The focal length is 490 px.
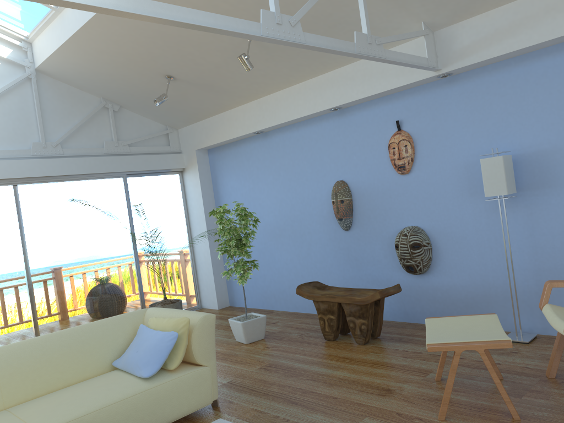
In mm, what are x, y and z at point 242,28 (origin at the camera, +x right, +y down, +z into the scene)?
(-211, -965, 2581)

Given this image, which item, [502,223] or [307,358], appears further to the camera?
[307,358]

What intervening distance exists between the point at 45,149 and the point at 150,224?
160cm

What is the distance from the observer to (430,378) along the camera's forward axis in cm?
334

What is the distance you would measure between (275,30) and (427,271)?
277 cm

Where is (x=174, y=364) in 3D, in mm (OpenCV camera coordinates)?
(-684, 980, 3121)

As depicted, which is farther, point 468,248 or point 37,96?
point 37,96

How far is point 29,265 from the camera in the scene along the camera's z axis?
5433 mm

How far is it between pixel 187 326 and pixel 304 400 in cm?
92

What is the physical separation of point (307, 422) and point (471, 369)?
1260mm

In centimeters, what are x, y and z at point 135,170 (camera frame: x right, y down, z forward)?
(-190, -53, 633)

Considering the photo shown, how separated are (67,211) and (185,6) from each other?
293cm

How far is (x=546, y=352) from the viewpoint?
11.5ft

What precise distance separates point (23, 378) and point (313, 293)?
2454 millimetres

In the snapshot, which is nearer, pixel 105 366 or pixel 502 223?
pixel 105 366

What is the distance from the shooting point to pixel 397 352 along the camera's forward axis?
395 cm

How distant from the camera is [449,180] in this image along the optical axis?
4.30 meters

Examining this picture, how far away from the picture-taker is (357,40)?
129 inches

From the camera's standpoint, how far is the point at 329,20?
4060mm

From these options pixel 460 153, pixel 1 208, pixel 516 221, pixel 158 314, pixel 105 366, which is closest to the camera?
pixel 105 366

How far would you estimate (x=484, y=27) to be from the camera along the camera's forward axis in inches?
147

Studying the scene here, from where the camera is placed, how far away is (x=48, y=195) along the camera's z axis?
5631 millimetres

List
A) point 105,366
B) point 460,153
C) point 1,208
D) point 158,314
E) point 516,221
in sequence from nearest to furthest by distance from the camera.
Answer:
point 105,366, point 158,314, point 516,221, point 460,153, point 1,208
